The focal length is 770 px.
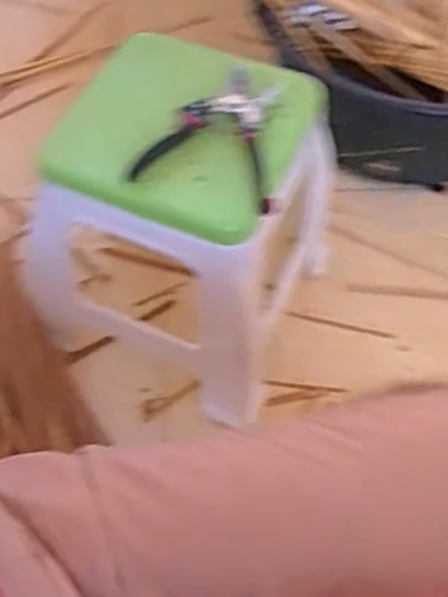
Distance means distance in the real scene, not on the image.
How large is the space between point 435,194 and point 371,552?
0.829 meters

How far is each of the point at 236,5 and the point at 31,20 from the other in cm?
42.3

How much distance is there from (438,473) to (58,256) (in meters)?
0.752

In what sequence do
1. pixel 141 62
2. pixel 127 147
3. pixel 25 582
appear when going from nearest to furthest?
pixel 25 582 < pixel 127 147 < pixel 141 62

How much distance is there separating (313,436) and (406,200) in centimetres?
78.0

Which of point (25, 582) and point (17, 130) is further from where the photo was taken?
point (17, 130)

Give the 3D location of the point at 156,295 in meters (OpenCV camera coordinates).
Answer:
(-0.096, -0.007, 1.077)

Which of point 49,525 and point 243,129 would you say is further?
point 243,129

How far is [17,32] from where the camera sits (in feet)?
4.990

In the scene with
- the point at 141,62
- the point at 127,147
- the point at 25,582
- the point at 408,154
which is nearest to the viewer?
the point at 25,582

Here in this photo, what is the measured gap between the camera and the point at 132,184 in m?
0.746

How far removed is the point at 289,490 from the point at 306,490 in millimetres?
11

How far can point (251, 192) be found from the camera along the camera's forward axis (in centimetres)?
74.4

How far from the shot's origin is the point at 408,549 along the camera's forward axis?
1.542ft

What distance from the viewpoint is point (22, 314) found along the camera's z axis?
1008 mm

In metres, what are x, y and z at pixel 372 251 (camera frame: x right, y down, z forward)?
(0.219, -0.074, 1.147)

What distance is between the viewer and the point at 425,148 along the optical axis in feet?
3.852

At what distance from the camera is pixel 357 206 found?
118.1 cm

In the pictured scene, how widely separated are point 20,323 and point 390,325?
492 mm

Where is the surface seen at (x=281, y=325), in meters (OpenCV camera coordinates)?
(0.077, 0.034, 1.061)

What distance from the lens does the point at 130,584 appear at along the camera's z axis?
479 mm

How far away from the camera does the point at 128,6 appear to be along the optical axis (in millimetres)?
1491

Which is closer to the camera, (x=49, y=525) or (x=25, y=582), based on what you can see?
(x=25, y=582)
